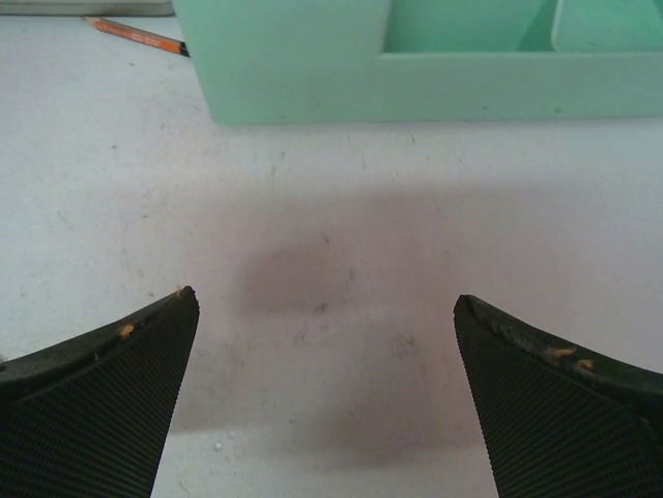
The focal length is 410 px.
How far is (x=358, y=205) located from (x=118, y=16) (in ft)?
0.628

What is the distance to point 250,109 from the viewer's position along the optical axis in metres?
0.202

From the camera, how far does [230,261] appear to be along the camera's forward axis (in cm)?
18.7

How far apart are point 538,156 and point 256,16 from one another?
15.9cm

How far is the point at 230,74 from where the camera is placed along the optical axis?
18.1 centimetres

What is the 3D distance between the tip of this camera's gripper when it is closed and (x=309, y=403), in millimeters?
46

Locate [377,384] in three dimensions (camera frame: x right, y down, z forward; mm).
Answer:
(20, 54, 170)

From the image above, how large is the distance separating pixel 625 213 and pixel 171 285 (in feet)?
0.741

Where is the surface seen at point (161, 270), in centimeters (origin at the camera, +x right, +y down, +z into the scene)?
(-7.6, 0.8, 18.4)

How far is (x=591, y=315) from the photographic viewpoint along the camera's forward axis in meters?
0.186

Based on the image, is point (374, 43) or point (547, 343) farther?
point (374, 43)

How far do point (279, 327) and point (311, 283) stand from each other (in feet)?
0.079

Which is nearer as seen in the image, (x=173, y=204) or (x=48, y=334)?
(x=48, y=334)

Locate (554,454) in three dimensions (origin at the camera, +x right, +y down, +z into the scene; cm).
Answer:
(4.6, 4.2, 8.4)

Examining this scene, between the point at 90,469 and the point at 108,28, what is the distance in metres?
0.247

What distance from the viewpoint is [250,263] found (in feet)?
0.616

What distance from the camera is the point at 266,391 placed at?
16.6cm

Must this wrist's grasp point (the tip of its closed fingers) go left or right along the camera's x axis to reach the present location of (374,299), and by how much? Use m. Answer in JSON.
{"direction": "right", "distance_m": 0.021}

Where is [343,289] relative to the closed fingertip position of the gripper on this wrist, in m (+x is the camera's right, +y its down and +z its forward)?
(0.007, -0.001, 0.035)

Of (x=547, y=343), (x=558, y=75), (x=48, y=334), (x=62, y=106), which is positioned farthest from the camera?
(x=62, y=106)

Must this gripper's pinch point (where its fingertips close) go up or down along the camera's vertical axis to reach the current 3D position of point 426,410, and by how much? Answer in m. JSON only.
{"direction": "down", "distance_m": 0.046}

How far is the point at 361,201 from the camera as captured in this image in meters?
0.203

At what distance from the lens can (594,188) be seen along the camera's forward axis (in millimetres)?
213

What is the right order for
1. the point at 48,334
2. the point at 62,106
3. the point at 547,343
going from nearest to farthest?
the point at 547,343 → the point at 48,334 → the point at 62,106

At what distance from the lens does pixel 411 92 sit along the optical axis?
19.8 centimetres

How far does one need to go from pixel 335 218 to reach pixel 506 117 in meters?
0.109
